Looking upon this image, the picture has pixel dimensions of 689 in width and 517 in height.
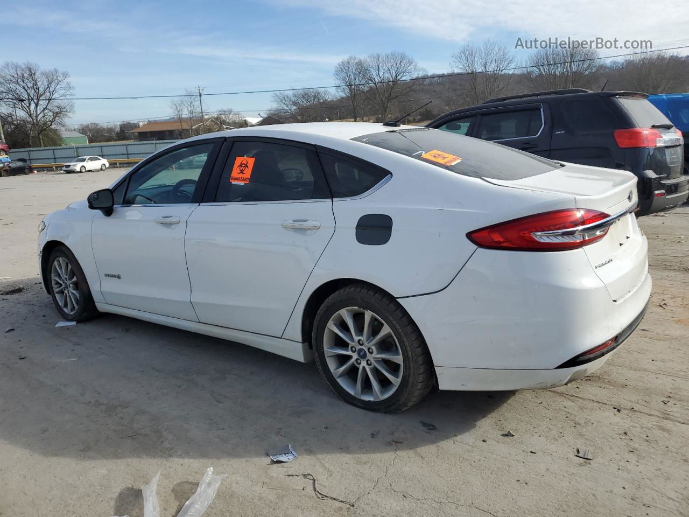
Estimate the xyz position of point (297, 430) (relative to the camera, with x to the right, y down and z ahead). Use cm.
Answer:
(-27, 97, 309)

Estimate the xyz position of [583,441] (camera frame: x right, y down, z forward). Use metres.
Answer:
(1.22, 0.94, 2.81)

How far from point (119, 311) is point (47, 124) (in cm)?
8113

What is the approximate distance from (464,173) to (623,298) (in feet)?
3.39

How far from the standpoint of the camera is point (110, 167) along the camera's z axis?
53812 millimetres

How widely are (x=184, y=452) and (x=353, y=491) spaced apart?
3.20 feet

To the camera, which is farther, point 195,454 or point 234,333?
point 234,333

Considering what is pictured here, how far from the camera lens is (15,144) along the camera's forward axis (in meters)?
71.9

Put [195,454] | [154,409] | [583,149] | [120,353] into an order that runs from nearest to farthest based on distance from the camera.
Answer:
[195,454]
[154,409]
[120,353]
[583,149]

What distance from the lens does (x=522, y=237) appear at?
2.54 meters

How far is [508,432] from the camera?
9.66 ft

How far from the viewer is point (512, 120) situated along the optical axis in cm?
739

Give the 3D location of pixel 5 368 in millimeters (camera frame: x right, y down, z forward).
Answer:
(-2595, 839, 4203)

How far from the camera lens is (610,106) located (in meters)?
6.39

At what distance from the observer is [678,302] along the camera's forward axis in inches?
185

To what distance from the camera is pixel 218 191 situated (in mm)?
3807

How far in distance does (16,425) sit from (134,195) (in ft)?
6.37

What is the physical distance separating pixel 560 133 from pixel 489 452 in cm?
511

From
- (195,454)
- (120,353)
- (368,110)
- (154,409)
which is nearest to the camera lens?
(195,454)

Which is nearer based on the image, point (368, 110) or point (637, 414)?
point (637, 414)

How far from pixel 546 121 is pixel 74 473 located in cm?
638

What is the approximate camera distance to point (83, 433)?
3.18 metres

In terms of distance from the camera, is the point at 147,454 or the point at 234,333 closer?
the point at 147,454
